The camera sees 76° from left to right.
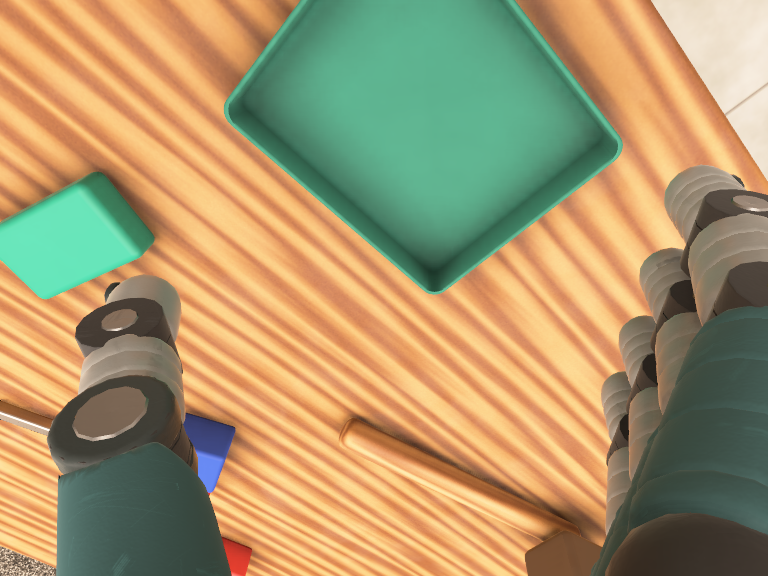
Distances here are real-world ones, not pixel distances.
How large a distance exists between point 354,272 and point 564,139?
0.560 ft

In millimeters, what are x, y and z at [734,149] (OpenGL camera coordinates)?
(219, 87, -305)

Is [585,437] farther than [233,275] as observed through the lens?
Yes

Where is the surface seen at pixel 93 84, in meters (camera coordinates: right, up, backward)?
(-0.180, 0.126, -0.302)

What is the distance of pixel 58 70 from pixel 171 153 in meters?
0.08

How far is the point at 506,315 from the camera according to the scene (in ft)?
1.26

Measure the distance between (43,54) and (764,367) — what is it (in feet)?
1.23

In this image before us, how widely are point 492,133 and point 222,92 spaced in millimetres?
169

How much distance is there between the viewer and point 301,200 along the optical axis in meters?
0.34

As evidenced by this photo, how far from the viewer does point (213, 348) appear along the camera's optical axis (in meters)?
0.42

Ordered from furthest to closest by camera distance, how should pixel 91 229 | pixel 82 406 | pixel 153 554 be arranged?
1. pixel 91 229
2. pixel 82 406
3. pixel 153 554

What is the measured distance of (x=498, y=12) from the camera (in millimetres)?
267

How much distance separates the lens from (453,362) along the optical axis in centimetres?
41.6

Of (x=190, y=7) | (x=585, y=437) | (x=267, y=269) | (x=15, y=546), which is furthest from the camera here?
(x=15, y=546)

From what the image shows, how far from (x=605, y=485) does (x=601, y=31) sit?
0.43 m

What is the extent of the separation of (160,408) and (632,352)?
12.1 centimetres

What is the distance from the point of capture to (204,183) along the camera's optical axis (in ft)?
1.10

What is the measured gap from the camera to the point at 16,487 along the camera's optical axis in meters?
0.56

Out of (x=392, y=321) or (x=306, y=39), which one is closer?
(x=306, y=39)

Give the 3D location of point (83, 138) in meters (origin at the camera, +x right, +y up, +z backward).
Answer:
(-0.199, 0.099, -0.322)

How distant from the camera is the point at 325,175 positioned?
0.32 meters

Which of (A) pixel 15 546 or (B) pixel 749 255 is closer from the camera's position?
(B) pixel 749 255

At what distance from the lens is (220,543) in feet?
0.27
